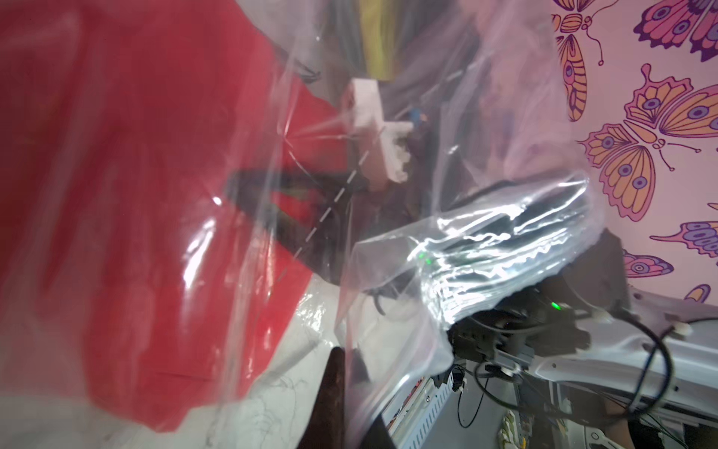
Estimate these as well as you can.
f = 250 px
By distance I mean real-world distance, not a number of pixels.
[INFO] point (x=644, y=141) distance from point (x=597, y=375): 462 millimeters
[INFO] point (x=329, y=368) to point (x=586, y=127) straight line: 732 millimeters
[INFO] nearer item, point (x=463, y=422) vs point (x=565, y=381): point (x=565, y=381)
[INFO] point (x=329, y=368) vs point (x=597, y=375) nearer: point (x=329, y=368)
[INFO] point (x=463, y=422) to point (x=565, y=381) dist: 282 millimeters
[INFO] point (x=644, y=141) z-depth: 487 millimeters
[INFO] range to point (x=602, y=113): 519 millimeters
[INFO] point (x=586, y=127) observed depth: 539 millimeters
